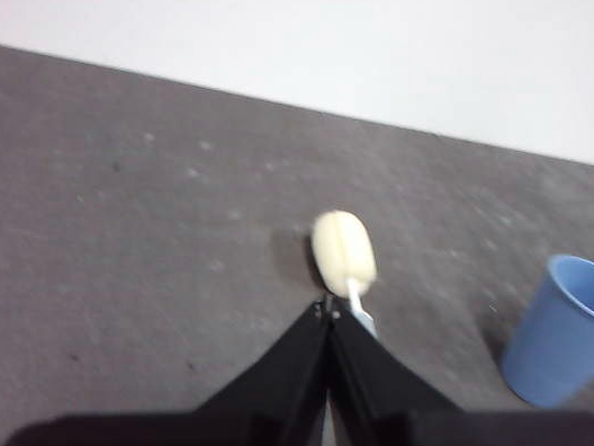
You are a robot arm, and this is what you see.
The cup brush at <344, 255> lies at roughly 0.438 metres from the camera.
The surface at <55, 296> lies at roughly 0.375 metres from the camera.
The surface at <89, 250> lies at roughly 0.422 metres from the camera.
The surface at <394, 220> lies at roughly 0.602 metres from the camera.
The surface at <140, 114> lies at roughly 0.644 metres from the camera.
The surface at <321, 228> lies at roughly 0.455 metres from the camera.
